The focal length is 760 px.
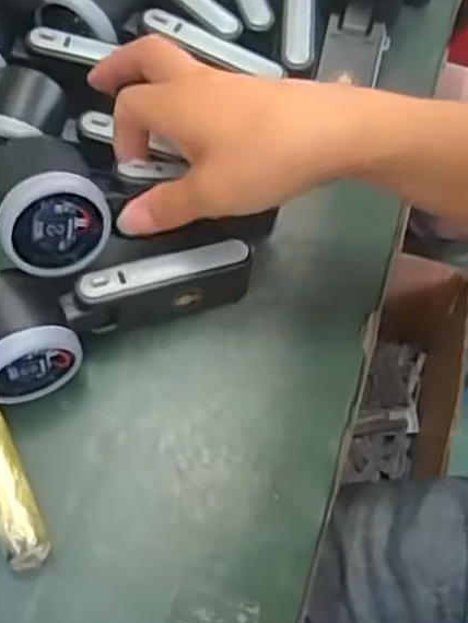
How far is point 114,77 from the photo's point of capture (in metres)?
0.459

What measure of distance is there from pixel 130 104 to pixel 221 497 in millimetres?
215

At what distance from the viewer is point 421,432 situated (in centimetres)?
113.0

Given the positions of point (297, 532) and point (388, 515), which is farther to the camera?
point (388, 515)

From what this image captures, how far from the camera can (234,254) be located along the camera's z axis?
0.439 meters

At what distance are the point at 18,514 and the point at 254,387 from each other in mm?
148

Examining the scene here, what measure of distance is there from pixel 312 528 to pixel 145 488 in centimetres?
9.3

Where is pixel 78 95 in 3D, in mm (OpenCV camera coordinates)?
(-97, -132, 495)

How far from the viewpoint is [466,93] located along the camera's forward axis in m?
0.931

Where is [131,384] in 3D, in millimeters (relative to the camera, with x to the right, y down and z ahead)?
(-59, 43, 442)

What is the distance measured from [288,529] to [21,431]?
0.159 metres

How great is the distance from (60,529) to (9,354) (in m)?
0.098

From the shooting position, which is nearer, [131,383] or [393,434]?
[131,383]

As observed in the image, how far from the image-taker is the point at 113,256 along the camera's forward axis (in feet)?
1.458

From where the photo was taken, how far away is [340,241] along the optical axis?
0.491m

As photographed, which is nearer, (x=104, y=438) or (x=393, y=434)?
(x=104, y=438)

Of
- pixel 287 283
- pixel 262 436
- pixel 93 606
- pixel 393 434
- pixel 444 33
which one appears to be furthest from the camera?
pixel 393 434

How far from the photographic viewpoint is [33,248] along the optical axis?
41.1 centimetres

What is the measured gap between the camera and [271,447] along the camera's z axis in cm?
42.2

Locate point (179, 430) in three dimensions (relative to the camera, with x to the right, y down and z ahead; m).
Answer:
(-0.031, 0.068, 0.428)

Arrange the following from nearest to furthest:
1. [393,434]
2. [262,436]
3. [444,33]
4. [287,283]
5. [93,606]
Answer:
[93,606]
[262,436]
[287,283]
[444,33]
[393,434]

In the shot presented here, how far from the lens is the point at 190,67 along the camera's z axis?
419 mm

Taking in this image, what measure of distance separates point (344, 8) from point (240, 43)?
8.4 cm
